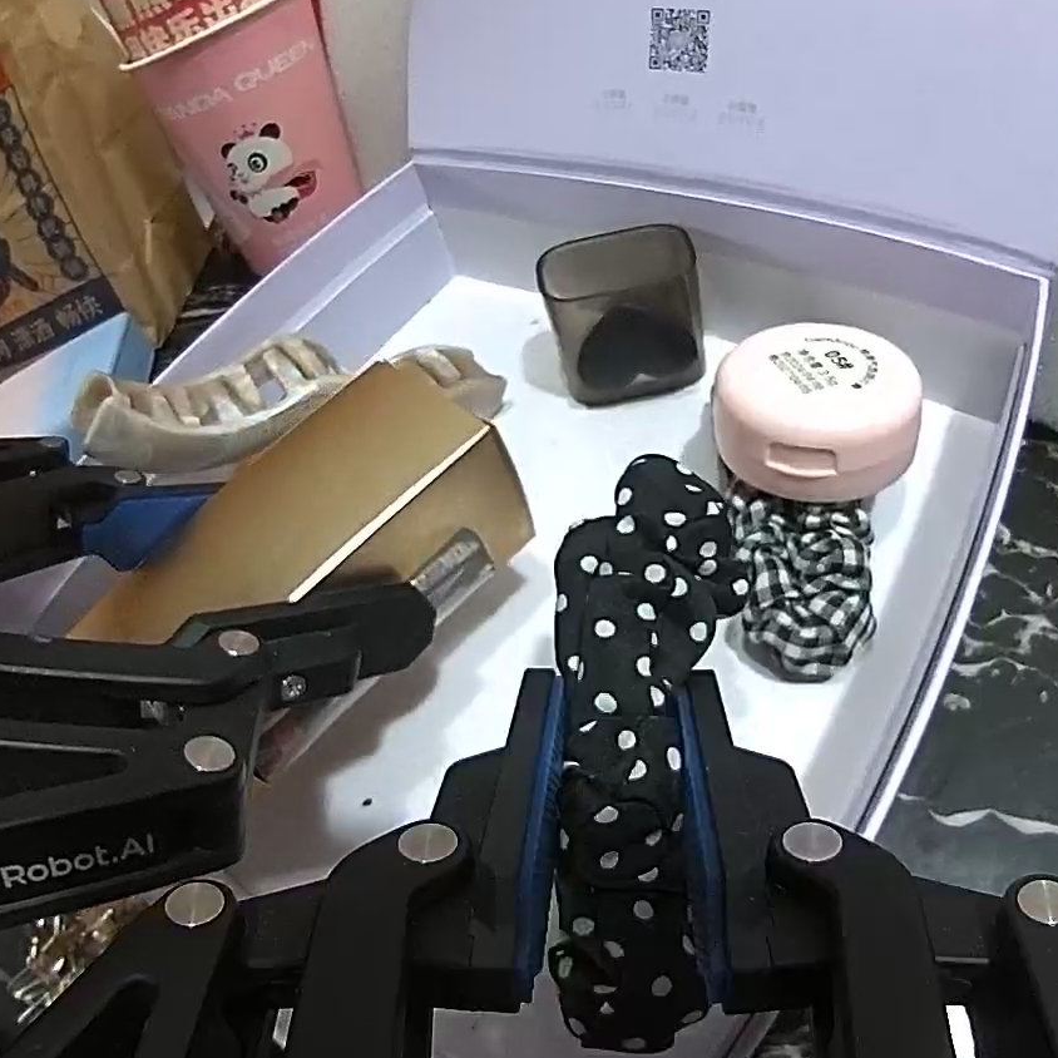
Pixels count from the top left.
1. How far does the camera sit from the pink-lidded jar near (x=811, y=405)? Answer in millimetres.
Maybe 163 millimetres.
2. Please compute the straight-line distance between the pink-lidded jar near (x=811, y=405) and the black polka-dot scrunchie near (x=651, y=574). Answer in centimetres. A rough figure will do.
It's about 7 centimetres.
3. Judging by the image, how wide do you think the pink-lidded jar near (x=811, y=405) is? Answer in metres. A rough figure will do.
Probably around 0.05 metres.
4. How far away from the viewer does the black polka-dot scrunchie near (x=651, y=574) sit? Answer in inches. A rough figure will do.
The black polka-dot scrunchie near (x=651, y=574) sits about 5 inches away.
